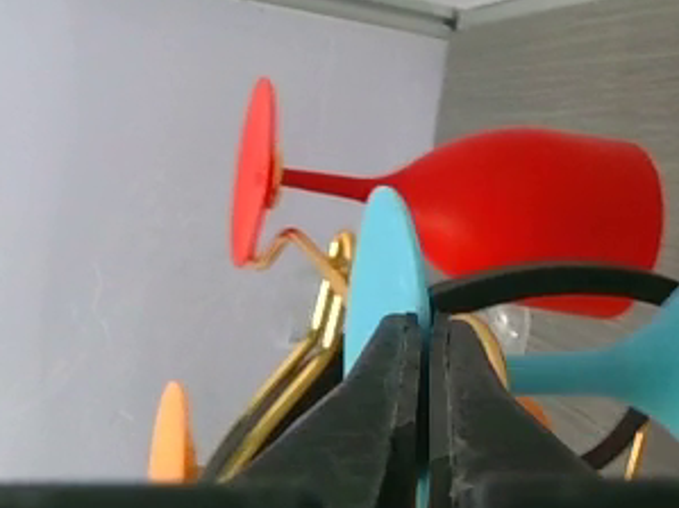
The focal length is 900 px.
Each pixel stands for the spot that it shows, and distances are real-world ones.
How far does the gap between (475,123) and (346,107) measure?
177 mm

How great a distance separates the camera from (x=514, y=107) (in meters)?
0.716

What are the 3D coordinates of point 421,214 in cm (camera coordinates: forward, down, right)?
(34.9, -1.6, 3.3)

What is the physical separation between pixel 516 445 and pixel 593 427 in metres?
0.506

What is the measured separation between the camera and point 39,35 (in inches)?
32.67

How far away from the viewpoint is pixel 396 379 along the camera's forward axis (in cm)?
10.9

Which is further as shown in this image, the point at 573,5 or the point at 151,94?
the point at 151,94

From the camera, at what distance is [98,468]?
911 mm

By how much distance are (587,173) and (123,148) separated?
0.602 meters

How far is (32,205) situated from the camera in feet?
2.800

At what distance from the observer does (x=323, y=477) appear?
0.081 meters

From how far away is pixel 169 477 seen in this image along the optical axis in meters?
0.358

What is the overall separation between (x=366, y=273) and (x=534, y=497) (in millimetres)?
139

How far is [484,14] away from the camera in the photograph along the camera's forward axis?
2.604 ft

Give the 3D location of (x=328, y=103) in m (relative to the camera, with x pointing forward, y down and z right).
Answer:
(0.912, -0.154, -0.010)

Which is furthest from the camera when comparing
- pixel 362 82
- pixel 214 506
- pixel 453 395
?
pixel 362 82

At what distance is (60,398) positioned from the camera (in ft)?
2.917

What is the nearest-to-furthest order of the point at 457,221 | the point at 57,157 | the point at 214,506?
the point at 214,506 → the point at 457,221 → the point at 57,157

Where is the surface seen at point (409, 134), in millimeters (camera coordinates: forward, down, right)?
(941, -126, 76)

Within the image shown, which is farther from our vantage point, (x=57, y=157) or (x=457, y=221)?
(x=57, y=157)

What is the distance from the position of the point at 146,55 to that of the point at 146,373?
0.308 m

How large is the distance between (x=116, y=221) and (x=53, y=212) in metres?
0.057
